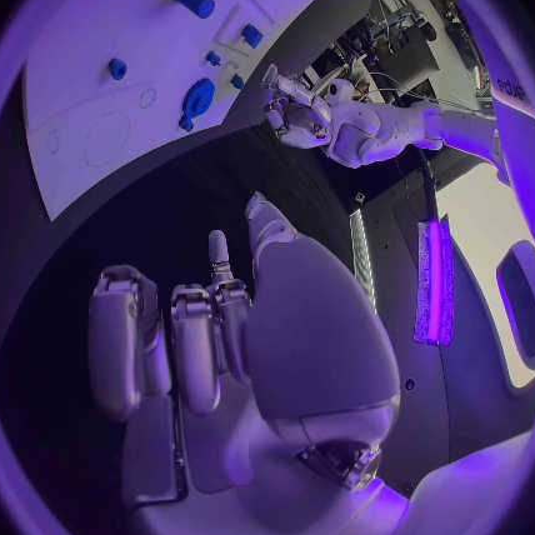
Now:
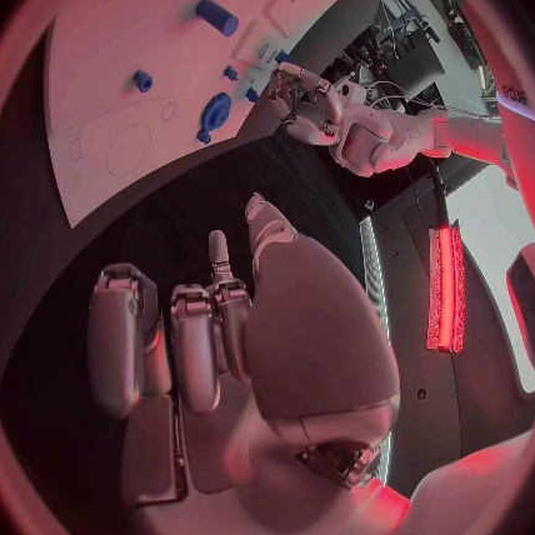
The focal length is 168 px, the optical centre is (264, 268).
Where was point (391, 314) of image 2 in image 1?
[380, 306]
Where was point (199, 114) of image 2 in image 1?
[180, 100]
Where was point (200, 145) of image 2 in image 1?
[183, 133]
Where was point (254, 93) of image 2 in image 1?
[239, 79]
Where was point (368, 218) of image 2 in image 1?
[358, 210]
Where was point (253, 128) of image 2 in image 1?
[239, 116]
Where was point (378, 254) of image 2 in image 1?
[367, 247]
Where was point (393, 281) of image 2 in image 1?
[381, 274]
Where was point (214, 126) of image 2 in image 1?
[196, 113]
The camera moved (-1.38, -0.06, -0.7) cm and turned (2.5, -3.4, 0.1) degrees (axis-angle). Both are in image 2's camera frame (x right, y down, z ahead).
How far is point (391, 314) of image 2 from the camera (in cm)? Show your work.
Match in image 1: (380, 306)
Lens distortion: too large to triangulate
Depth ≈ 128.6 cm
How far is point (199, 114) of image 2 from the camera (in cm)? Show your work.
Match in image 1: (180, 100)
Lens distortion: too large to triangulate
Depth ≈ 21.1 cm
